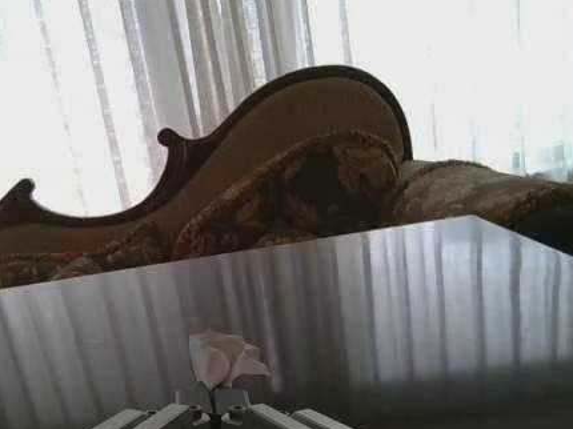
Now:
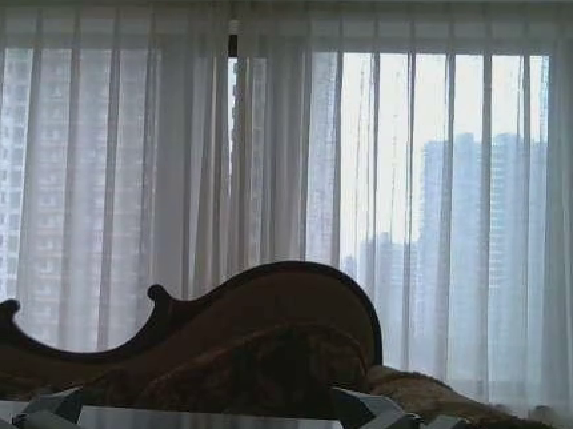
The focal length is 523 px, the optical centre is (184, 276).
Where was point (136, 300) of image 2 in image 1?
[148, 148]
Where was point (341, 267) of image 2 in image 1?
[354, 61]
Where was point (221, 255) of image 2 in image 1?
[224, 79]
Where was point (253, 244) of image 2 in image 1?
[256, 59]
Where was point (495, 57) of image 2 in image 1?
out of view
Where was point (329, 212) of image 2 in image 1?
[333, 2]
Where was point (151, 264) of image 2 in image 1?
[153, 108]
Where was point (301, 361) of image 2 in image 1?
[330, 174]
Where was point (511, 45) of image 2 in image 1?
out of view
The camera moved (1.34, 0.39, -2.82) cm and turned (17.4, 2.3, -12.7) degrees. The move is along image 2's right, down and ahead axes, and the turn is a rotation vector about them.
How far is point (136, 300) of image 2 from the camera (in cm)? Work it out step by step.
Match in image 1: (148, 148)
Lens distortion: small
With the camera's turn undone = (148, 148) rotated by (-17.4, -2.3, 12.7) degrees = (139, 301)
Disparity in x = 139 − 136 = 3 px, too small to triangulate
Depth by eye ≈ 252.1 cm
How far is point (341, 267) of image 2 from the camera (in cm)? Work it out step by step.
Match in image 1: (354, 61)
Lens distortion: small
With the camera's turn undone = (354, 61) rotated by (-17.4, -2.3, 12.7) degrees = (344, 267)
Disparity in x = 344 − 341 = 3 px, too small to triangulate
Depth by eye ≈ 246.7 cm
